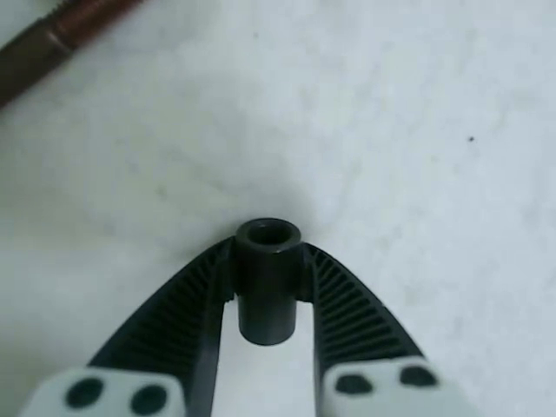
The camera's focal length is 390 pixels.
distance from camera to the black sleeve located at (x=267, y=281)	116 mm
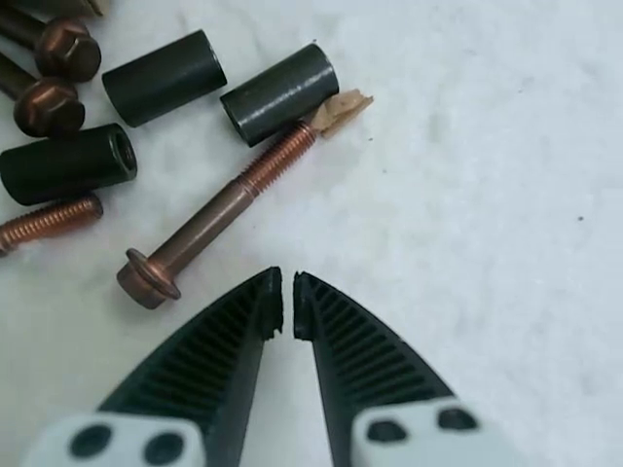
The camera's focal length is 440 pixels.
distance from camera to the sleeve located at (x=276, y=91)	136 mm
